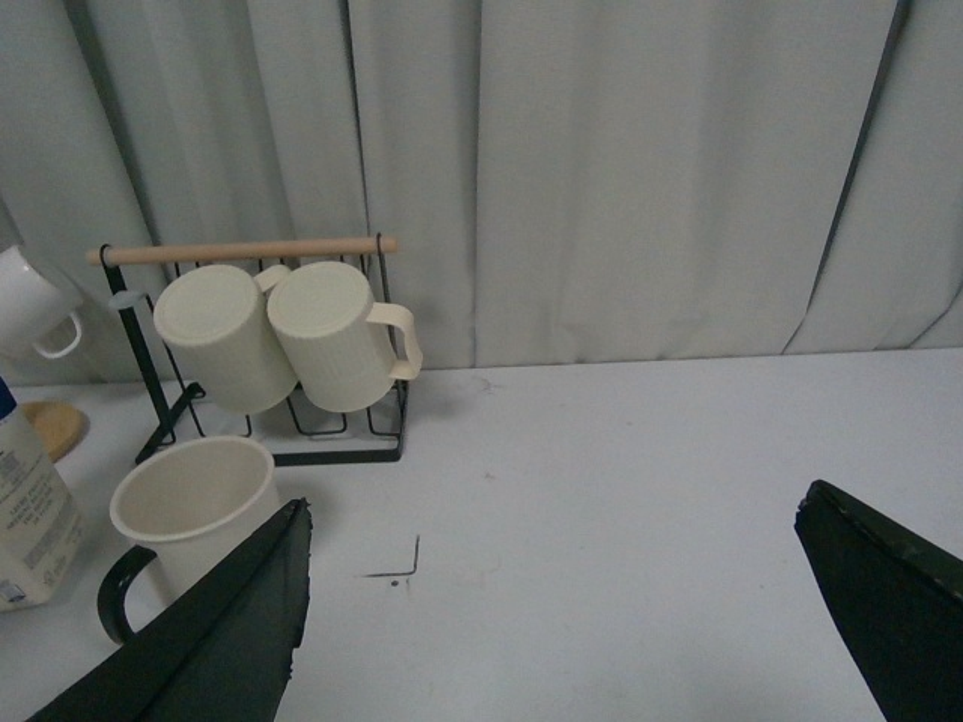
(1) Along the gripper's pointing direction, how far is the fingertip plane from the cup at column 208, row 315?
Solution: 30.0 centimeters
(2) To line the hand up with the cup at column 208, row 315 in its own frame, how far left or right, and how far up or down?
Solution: left by 19.9 centimeters, then down by 10.6 centimeters
